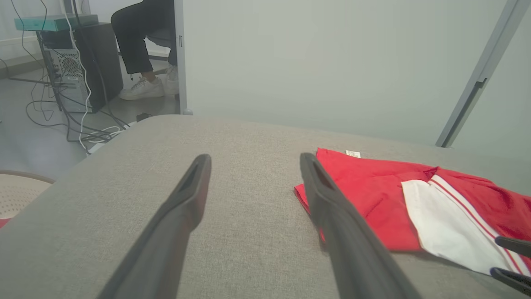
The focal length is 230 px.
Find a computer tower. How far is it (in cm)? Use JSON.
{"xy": [95, 40], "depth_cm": 124.4}
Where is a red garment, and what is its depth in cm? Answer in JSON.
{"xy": [368, 179], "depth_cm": 34.3}
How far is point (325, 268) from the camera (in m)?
0.236
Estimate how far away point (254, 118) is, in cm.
88.5
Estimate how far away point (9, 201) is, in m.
0.625
